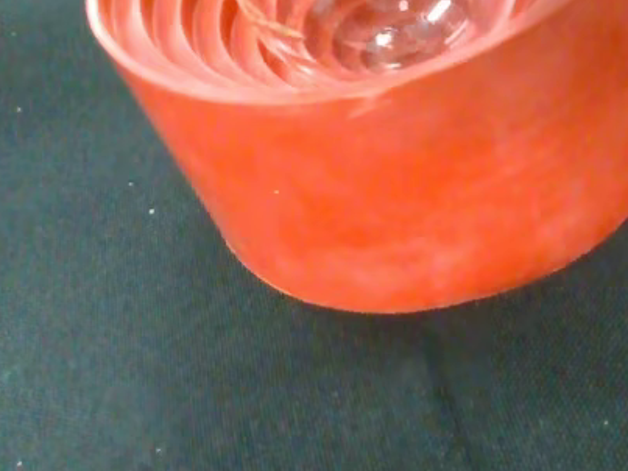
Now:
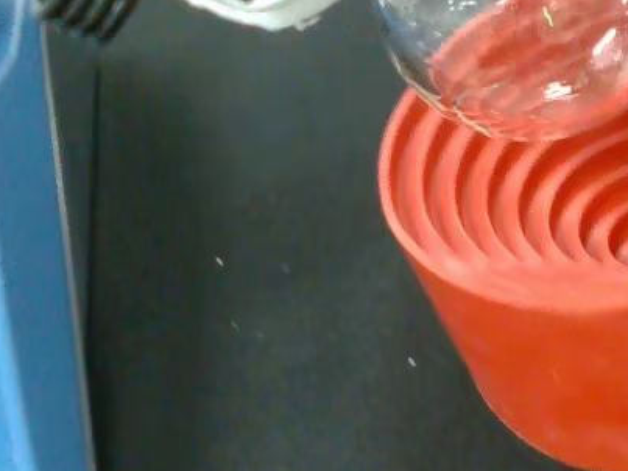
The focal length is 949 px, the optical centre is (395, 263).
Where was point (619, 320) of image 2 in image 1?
[332, 113]
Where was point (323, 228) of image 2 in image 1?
[67, 67]
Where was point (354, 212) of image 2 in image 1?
hidden
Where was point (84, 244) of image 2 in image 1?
out of view
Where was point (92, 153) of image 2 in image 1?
out of view
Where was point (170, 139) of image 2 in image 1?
out of view
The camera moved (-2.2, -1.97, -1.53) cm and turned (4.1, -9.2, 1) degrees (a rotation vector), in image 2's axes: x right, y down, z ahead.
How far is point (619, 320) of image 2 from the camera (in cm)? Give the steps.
In image 1: (332, 113)
Lens distortion: small
Without the rotation = (332, 113) rotated by (-4.1, 9.2, -1) degrees = (483, 182)
Disparity in y = 182 - 320 = -138 px
Pixels from centre = 182 - 263 = -81 px
Depth = (focal length * move down - pixels from centre * move ahead) / disparity = (949 * (-1.97) - (-81) * (-1.53)) / (-138) = (-1869.53 - 123.93) / (-138) = -1993.46 / (-138) = 14.4 cm
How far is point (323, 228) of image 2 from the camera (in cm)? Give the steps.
In image 1: (67, 67)
Lens distortion: small
Without the rotation = (67, 67) rotated by (-4.1, 9.2, -1) degrees = (230, 148)
Disparity in x = 230 - 323 = -93 px
Pixels from centre = 230 - 395 = -165 px
Depth = (focal length * move right - pixels from centre * move ahead) / disparity = (949 * (-2.2) - (-165) * (-1.53)) / (-93) = (-2087.8 - 252.45) / (-93) = -2340.25 / (-93) = 25.2 cm
